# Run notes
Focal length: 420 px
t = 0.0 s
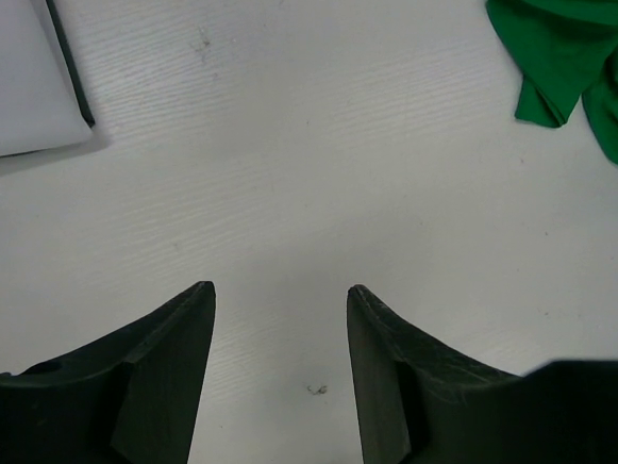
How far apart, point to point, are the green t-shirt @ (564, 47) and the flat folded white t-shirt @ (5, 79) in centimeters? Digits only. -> 39.1
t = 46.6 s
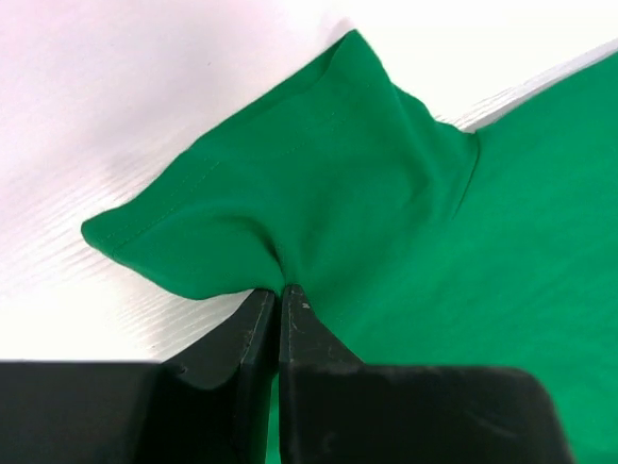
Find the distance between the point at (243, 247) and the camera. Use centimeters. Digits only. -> 18.4
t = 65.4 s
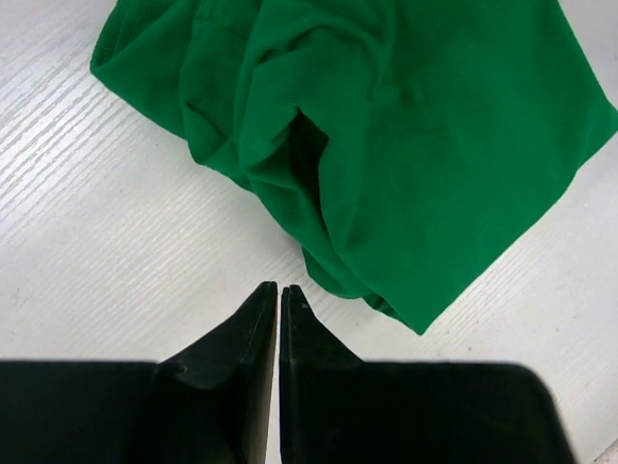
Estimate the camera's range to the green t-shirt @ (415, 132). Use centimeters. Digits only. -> 19.7
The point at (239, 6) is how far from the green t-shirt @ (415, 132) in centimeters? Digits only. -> 9.6
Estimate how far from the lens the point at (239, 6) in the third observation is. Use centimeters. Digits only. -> 18.3
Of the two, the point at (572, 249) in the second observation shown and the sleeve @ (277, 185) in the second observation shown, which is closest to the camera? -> sleeve @ (277, 185) in the second observation shown
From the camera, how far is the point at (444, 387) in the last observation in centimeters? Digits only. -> 3.2
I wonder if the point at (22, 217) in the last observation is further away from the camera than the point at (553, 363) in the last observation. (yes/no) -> No.
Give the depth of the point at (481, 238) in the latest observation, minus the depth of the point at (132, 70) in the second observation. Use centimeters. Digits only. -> 3.2
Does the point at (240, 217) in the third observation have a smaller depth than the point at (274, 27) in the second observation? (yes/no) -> No.
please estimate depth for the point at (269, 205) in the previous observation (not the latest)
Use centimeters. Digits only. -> 18.7
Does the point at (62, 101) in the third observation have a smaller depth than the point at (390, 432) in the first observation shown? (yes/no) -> No.
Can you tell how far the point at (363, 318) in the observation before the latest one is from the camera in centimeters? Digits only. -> 20.3
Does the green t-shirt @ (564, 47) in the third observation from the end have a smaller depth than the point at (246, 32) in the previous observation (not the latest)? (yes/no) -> No.
